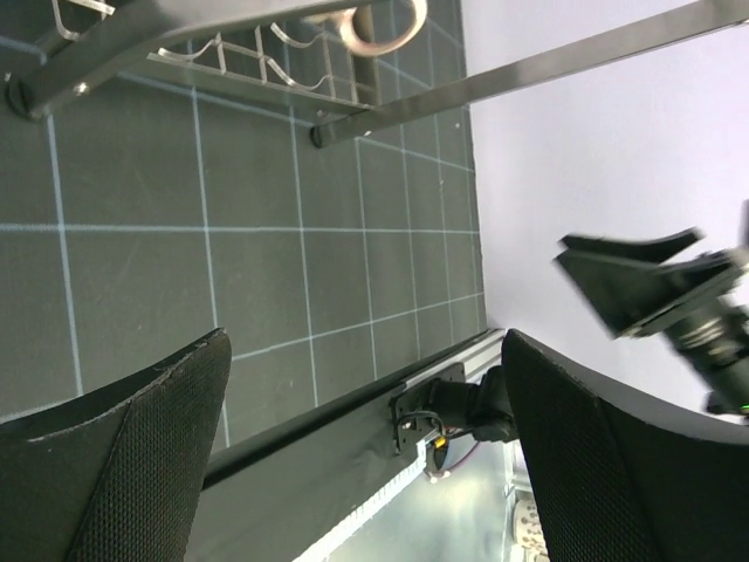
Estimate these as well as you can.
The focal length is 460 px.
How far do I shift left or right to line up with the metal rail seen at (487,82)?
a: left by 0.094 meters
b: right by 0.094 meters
b
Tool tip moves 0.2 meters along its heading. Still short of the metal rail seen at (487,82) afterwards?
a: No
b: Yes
b
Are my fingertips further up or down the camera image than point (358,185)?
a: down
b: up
a
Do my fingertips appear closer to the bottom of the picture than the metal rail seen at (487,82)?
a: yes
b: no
a
